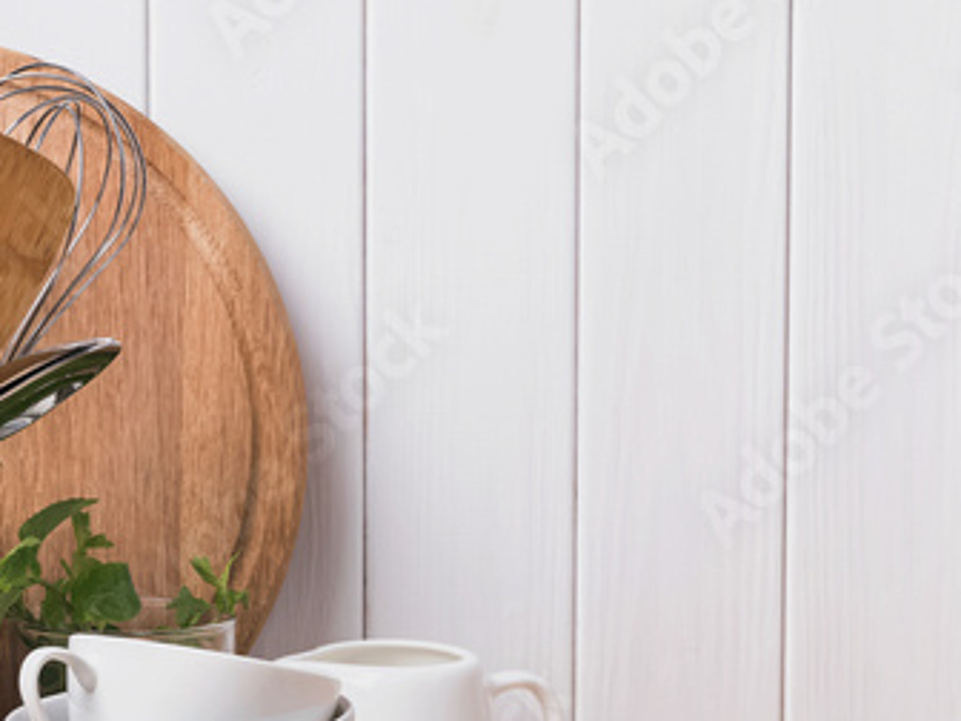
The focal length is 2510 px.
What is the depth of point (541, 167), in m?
0.999
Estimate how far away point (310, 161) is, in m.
0.994
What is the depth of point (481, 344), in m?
1.005
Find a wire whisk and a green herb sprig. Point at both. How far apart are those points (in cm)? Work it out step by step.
Wire whisk: pixel (87, 164), depth ≈ 97.3 cm
Green herb sprig: pixel (75, 582), depth ≈ 89.7 cm
Gap in the image plane ≈ 16.0 cm
Depth gap = 97.3 - 89.7 = 7.6 cm
Distance = √(gap in the image plane² + depth gap²) = √(16.0² + 7.6²) = 17.7 cm
